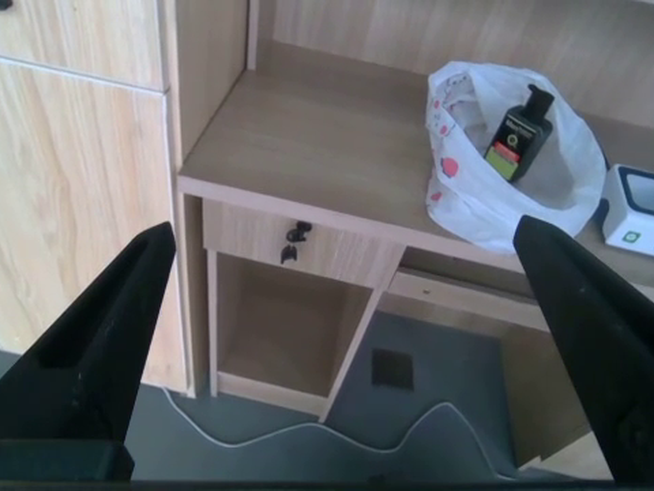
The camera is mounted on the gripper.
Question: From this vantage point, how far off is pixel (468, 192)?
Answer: 0.507m

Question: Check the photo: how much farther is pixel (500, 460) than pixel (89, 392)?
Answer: 0.901m

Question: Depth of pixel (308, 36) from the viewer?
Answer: 0.772m

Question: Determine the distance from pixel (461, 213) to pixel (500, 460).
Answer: 0.715m

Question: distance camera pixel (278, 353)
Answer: 0.925m

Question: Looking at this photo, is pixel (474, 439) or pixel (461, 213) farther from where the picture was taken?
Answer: pixel (474, 439)

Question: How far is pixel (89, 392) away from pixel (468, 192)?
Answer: 0.479m

